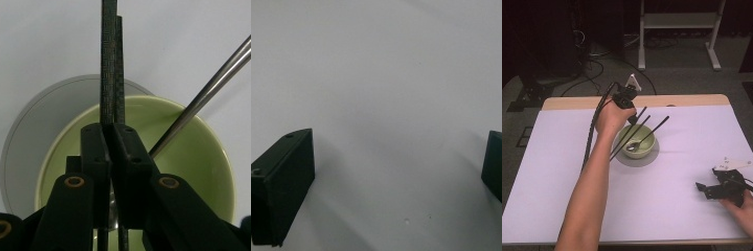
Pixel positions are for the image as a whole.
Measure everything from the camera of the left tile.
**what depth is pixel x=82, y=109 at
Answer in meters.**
0.197 meters

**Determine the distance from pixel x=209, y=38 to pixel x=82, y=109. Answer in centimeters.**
14.3 centimeters

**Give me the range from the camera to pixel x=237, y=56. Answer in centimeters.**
13.5 centimeters

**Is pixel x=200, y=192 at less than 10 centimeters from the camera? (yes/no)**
no

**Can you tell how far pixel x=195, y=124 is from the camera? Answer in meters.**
0.159 meters

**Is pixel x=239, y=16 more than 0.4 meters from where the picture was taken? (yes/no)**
no

